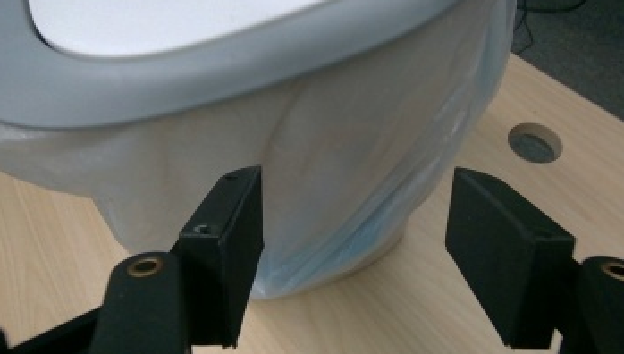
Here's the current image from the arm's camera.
<question>Find the distance between point (408, 331) and the thin bag seen at (369, 156).</question>
<answer>About 19.4 cm apart.</answer>
<question>How far is the thin bag seen at (369, 156) from me, looking through this camera?</question>
<answer>The thin bag seen at (369, 156) sits about 15.5 cm away.</answer>
<question>Estimate how far from the lens point (583, 108) is.</question>
<answer>About 38.9 cm from the camera.</answer>
<question>I want to know how far point (526, 115) is from the camera.</question>
<answer>I'd estimate 39.0 cm.</answer>
